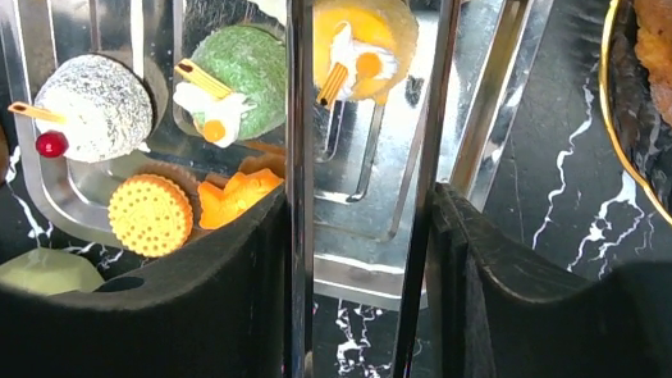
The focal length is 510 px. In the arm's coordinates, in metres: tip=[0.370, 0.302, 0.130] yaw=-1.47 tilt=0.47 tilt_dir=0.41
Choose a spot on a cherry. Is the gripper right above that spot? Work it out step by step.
Cherry: pixel (51, 142)
Where the gripper would land: (397, 89)
Offset right in the image ≈ -0.166 m
Offset up in the image ≈ -0.029 m
Image right, in the arm's axes = (cos(yaw), sin(yaw)) = (cos(-1.47), sin(-1.47)) = (0.101, -0.995)
Image up, in the arm's axes = (-sin(yaw), cos(yaw)) = (0.995, 0.101)
Move = offset right × image right + offset up × image up = -0.166 × (0.101, -0.995) + (-0.029) × (0.995, 0.101) = (-0.046, 0.162) m
Target = tip + move = (0.370, 0.302) + (-0.046, 0.162) = (0.324, 0.464) m
Length of the move = √((-0.046)² + 0.162²) = 0.168 m
Lined up (within 0.02 m)? 0.168 ≥ 0.02, so no
